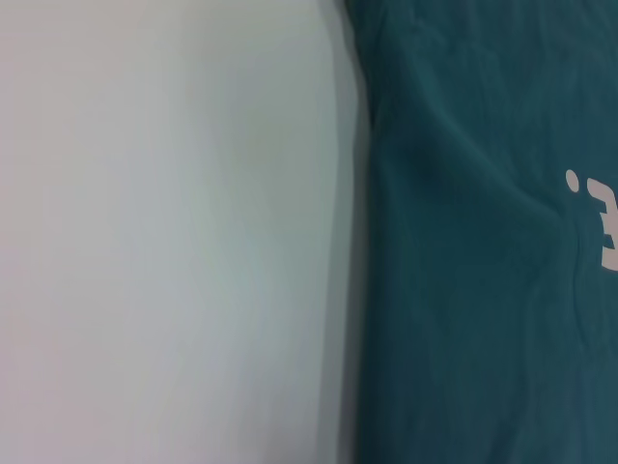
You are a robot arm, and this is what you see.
how far is it the spot at <368, 238> to the spot at <306, 142>
I need it in mm.
Answer:
Going straight from the spot at <368, 238> to the spot at <306, 142> covers 46 mm.
Could you tell me how far apart the spot at <310, 424> and the spot at <30, 42> really are? I need it in mm.
Answer:
A string stretched from the spot at <310, 424> to the spot at <30, 42> would measure 153 mm.
What depth does the camera see the spot at <581, 409> at? I need it in mm.
Answer:
The range from the camera to the spot at <581, 409> is 280 mm.
Let me know the depth of the spot at <306, 142>. I need it in mm.
Answer:
From the lens, the spot at <306, 142> is about 237 mm away.
Depth of the spot at <474, 44> from the viewer? I need it in mm.
Answer:
Looking through the camera, the spot at <474, 44> is about 315 mm away.
